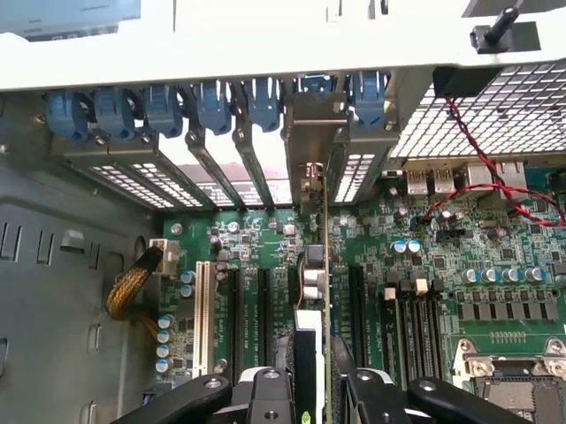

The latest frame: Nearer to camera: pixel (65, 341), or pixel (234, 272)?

Pixel (65, 341).

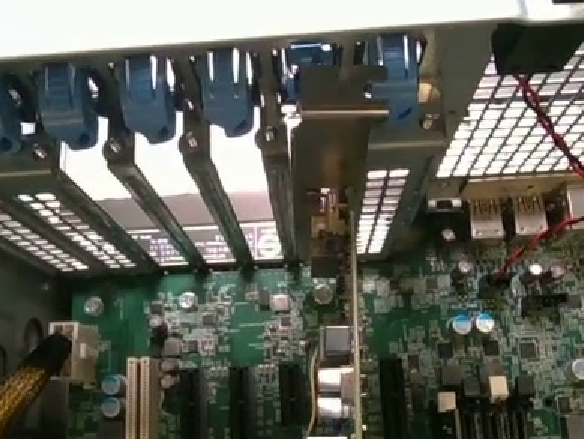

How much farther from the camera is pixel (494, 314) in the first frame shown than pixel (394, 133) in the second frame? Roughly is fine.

7 centimeters.

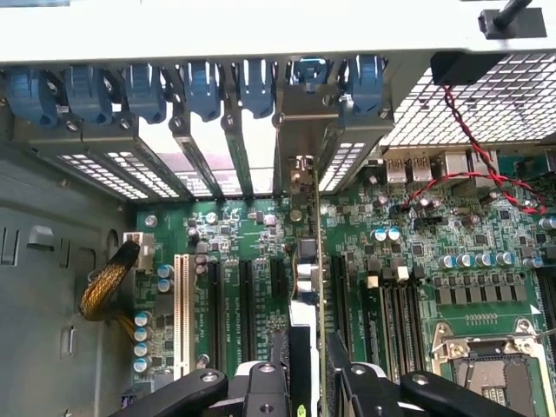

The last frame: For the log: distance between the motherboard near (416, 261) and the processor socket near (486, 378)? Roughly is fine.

Approx. 9 centimeters.

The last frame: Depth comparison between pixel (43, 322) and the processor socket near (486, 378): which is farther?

The processor socket near (486, 378).

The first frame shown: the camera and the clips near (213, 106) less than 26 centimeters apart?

Yes.

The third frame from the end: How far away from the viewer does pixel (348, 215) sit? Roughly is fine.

Approx. 25 centimeters.

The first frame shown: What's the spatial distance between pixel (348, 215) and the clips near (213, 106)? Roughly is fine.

Approx. 14 centimeters.

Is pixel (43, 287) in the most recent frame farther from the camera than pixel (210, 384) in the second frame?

No.

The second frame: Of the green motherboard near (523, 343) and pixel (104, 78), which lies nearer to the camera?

Pixel (104, 78).

